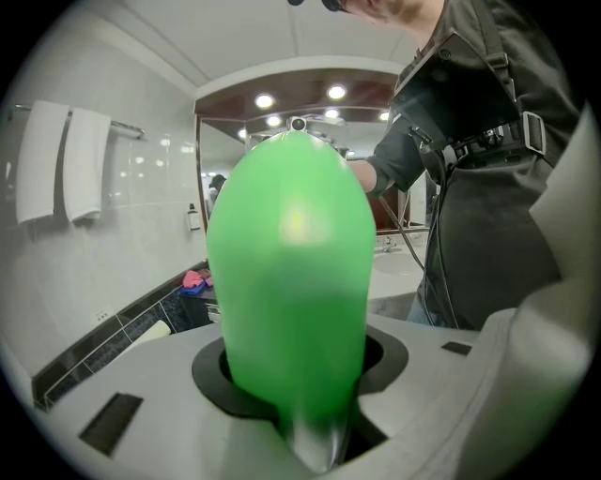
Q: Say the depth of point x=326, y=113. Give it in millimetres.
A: 948 millimetres, roughly.
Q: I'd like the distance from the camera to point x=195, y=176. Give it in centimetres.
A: That's 79.9 centimetres.
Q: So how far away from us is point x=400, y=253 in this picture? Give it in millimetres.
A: Somewhere near 883 millimetres.
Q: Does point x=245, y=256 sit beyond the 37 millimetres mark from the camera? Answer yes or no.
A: Yes
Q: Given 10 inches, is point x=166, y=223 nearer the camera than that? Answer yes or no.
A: No
